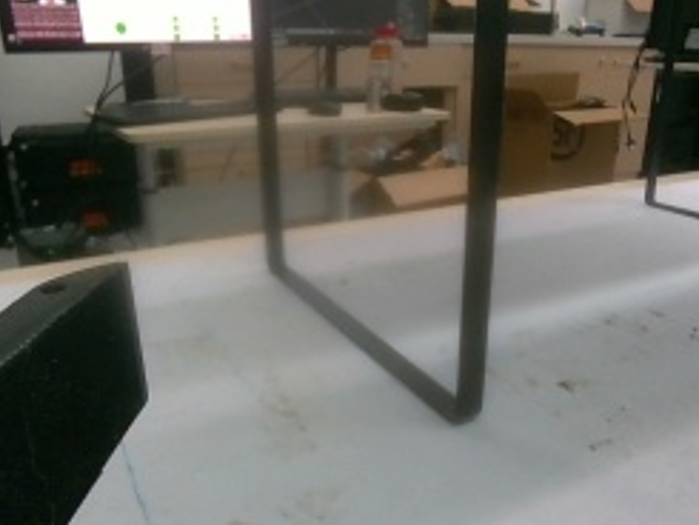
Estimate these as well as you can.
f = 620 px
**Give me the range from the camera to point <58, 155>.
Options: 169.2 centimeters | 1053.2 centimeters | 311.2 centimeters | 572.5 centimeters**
169.2 centimeters

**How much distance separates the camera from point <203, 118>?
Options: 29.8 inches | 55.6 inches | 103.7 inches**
55.6 inches

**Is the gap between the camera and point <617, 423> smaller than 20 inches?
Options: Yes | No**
Yes

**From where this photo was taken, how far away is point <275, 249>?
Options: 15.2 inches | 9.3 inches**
15.2 inches

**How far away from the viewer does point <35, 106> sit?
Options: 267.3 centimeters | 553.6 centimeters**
267.3 centimeters

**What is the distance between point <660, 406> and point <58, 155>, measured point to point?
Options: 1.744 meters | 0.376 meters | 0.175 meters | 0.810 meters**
1.744 meters

